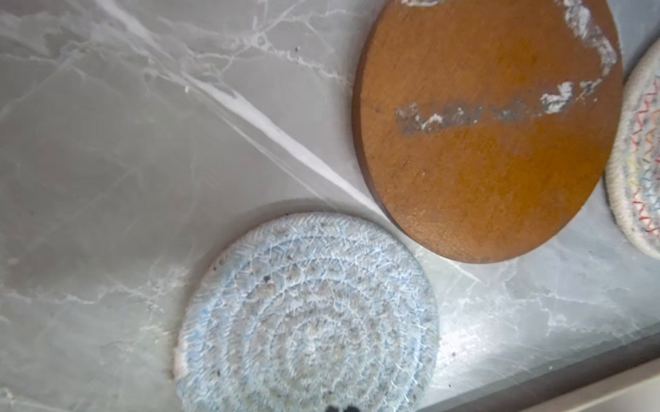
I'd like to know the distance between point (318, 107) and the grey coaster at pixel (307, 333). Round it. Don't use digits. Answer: eight centimetres
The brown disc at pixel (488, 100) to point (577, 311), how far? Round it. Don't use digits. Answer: eleven centimetres
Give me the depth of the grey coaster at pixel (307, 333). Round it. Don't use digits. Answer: thirteen centimetres
